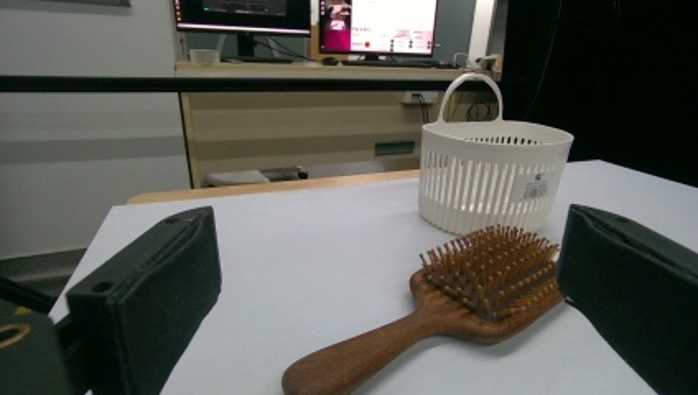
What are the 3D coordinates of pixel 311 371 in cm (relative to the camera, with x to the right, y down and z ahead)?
(-2.0, 9.2, 18.9)

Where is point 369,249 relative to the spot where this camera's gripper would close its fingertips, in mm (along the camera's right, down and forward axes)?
(9, 42, 227)

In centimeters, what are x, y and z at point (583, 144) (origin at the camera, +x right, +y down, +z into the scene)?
(68.9, -15.8, 104.5)

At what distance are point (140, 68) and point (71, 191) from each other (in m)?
0.497

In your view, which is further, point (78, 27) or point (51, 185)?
point (51, 185)

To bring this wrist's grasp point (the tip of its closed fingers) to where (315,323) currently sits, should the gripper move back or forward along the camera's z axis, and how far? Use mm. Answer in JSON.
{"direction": "forward", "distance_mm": 131}

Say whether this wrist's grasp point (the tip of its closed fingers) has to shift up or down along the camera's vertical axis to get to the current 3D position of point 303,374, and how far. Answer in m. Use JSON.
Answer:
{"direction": "down", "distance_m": 0.086}

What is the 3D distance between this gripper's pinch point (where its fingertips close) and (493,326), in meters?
0.156

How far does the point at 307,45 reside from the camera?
187.6cm

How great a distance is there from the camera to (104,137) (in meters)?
1.227

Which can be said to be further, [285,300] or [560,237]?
[560,237]

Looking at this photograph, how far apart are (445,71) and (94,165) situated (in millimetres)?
1432

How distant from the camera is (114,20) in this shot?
112.4 cm

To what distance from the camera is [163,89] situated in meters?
0.989

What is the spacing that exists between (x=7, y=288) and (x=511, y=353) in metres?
1.079

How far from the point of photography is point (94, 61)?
113.7 centimetres

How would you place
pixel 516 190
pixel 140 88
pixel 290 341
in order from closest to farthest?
pixel 290 341 → pixel 516 190 → pixel 140 88

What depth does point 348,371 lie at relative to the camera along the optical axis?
7.48 inches

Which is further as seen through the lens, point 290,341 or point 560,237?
point 560,237

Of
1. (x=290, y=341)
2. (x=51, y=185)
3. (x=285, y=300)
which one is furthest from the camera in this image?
(x=51, y=185)

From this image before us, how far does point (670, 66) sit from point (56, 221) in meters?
1.856

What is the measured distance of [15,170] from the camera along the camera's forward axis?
3.797ft

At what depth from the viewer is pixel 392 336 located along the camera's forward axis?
0.699ft

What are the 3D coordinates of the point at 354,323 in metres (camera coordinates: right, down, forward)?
(0.003, 0.087, 0.246)

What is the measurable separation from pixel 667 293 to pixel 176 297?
0.092m

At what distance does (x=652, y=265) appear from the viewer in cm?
6.6

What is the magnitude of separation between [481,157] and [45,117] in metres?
1.391
